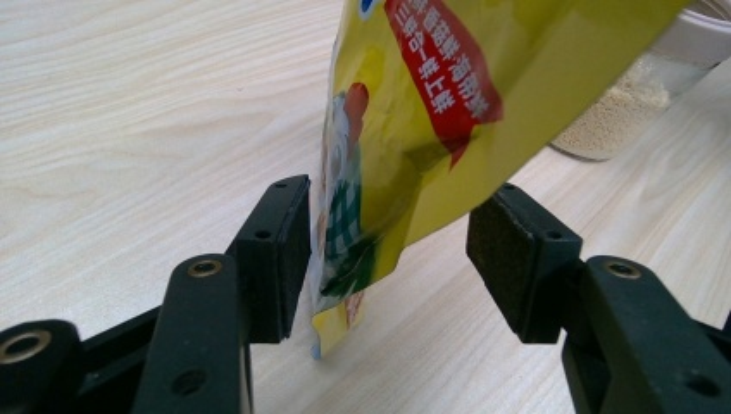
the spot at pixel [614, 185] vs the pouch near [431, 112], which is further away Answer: spot at pixel [614, 185]
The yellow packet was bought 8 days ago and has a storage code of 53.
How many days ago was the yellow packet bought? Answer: The yellow packet was bought 8 days ago.
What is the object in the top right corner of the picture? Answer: It is a clear container holding small, pale granules.
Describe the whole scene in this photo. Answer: A yellow packet with a red label and white writing is held up between two black gripper fingers. Below it is a pale wood-grain surface, and a clear container of light-coloured granules lies in the upper right.
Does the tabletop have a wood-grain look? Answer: Yes, it does.
